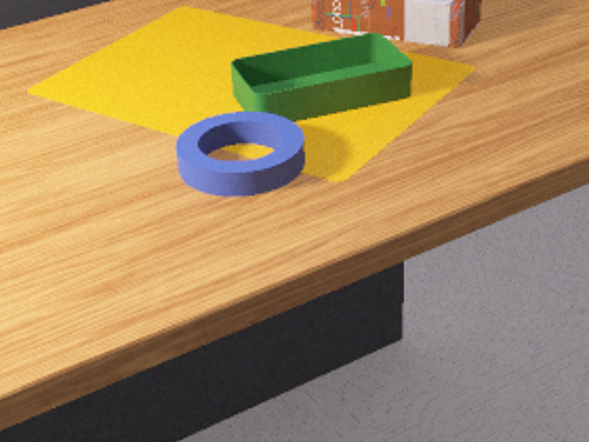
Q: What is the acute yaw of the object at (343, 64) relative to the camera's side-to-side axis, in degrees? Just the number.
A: 20
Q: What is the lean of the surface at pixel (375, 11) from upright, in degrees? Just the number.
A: 0
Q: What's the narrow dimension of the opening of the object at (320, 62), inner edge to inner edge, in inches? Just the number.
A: 3.5
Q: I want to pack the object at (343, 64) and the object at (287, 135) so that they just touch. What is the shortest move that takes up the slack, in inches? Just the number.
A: 0.5
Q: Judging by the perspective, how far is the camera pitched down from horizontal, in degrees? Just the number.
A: 33
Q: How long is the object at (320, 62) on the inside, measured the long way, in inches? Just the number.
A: 6.4
